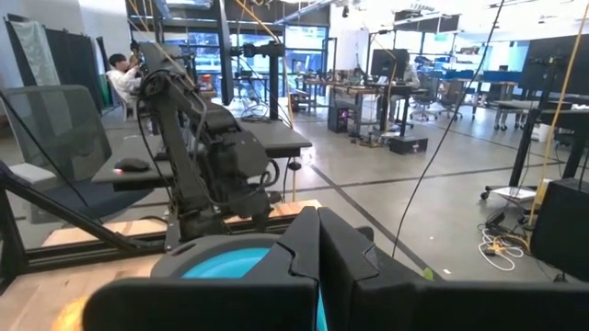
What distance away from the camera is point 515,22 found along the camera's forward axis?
455.5 centimetres

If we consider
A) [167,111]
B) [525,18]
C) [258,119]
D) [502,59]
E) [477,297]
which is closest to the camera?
[477,297]

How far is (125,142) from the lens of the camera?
1.315m

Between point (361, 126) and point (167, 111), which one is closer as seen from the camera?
point (167, 111)

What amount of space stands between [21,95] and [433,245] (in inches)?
108.77

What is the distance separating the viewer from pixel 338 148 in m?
4.556

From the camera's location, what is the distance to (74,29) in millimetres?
4840

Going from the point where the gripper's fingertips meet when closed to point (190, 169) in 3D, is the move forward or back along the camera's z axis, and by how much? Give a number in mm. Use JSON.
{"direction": "forward", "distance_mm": 582}

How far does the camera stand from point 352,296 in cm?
6.2

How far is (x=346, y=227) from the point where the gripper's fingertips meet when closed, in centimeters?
2.5

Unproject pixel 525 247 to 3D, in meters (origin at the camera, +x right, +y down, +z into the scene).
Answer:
(1.704, 0.592, 2.156)

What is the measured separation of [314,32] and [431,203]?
13.220ft

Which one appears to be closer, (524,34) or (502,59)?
(524,34)

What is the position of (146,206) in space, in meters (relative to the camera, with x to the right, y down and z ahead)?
(-1.249, 0.339, 2.549)

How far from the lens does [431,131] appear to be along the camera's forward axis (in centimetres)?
533.6

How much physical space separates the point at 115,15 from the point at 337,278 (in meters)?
6.282

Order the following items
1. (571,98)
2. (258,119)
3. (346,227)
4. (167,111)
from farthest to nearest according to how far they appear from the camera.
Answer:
(571,98), (258,119), (167,111), (346,227)

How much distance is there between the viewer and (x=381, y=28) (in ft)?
17.473

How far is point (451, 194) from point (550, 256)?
117.4 centimetres

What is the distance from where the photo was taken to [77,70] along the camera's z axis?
473.9 cm

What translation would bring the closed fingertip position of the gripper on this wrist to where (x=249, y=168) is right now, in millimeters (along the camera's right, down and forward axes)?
(-81, -16, 386)

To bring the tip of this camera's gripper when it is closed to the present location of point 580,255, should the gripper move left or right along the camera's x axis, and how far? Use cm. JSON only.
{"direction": "right", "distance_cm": 175.7}

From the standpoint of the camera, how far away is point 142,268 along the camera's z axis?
2.134 ft

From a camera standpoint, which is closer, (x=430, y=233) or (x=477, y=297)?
(x=477, y=297)

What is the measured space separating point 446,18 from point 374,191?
13.231ft

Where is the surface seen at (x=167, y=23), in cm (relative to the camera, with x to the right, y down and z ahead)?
(-207.3, -238.2, 490.3)

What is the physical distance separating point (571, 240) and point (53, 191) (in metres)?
3.094
